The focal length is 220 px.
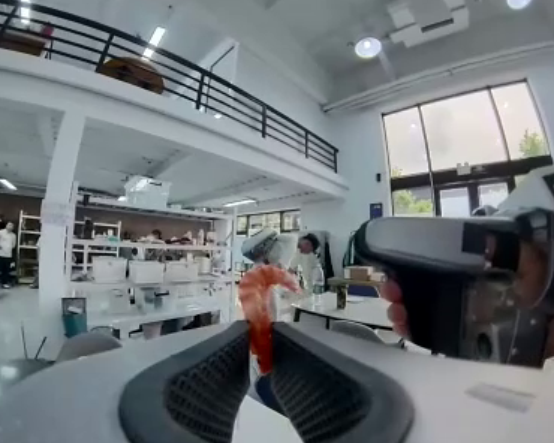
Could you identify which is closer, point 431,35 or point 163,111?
point 163,111

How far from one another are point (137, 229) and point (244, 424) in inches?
278.84

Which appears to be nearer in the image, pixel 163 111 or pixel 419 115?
pixel 163 111

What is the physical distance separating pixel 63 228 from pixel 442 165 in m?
6.265

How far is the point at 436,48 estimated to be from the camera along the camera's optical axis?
12.358 feet

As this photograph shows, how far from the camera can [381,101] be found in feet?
16.697

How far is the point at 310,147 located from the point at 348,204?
1.651 metres

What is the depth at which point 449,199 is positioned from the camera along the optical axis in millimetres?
4181

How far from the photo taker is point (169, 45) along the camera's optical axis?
3954 millimetres

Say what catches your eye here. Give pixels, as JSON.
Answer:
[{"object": "shrimp", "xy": [265, 291]}]

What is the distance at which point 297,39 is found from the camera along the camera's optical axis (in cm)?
433.0

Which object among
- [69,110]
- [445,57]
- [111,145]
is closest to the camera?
[69,110]

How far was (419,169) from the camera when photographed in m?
4.595

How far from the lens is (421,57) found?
4.026 metres

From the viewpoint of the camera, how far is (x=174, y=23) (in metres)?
3.426

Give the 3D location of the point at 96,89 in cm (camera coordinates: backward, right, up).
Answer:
(-159.4, -172.0, 127.4)

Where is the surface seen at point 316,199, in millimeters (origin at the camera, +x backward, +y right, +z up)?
(-5784, 1027, 559)

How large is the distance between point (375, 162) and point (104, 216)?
292.28 inches
